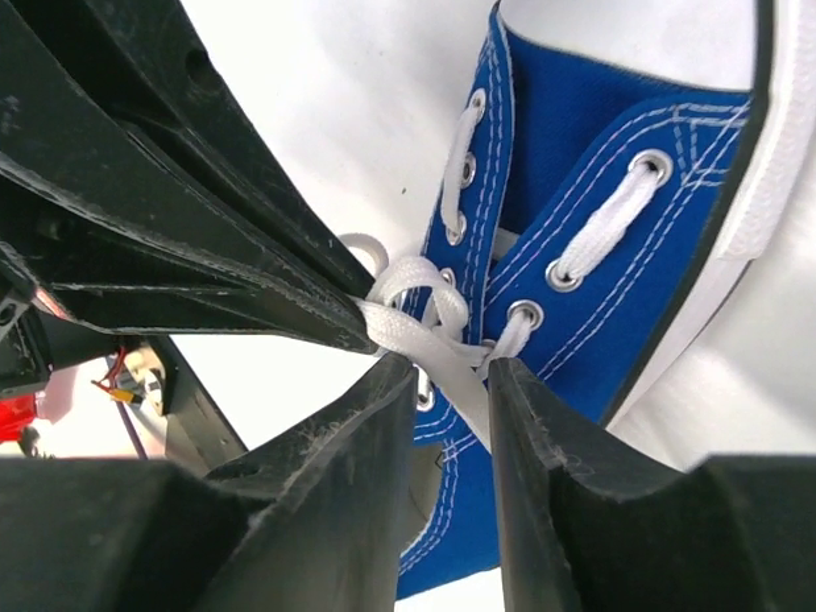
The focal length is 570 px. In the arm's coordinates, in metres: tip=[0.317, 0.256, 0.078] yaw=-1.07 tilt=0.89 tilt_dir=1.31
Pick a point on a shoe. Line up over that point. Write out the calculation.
Shoe: pixel (585, 137)
Where the gripper would land: (451, 362)
Error right in the image ≈ 0.020 m
Error up in the image ≈ 0.057 m
Image right, in the arm's axes = (cos(yaw), sin(yaw)) = (cos(-1.07), sin(-1.07)) = (0.480, -0.877)
Image up, in the arm's axes = (-sin(yaw), cos(yaw)) = (0.877, 0.480)
Move = error right * image right + error up * image up = 0.020 * (0.480, -0.877) + 0.057 * (0.877, 0.480) = (0.060, 0.010) m
Goal = tip + move = (0.317, 0.256) + (0.060, 0.010) = (0.377, 0.266) m
Length of the move = sqrt(0.060^2 + 0.010^2) = 0.061 m
Lined up to begin with (within 0.02 m)? 0.061 >= 0.02, so no
